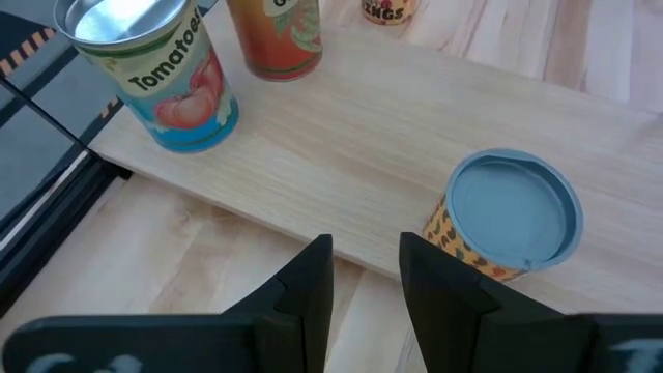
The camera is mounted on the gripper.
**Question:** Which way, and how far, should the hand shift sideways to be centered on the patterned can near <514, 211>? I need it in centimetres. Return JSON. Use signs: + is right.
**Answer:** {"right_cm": 8.1}

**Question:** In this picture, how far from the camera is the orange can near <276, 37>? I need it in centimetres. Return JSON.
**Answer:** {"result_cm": 25.2}

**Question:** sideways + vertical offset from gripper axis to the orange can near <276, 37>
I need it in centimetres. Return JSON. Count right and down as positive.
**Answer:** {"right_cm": -5.5, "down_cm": -7.7}

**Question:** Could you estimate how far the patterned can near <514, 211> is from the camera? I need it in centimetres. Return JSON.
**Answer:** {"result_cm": 16.9}

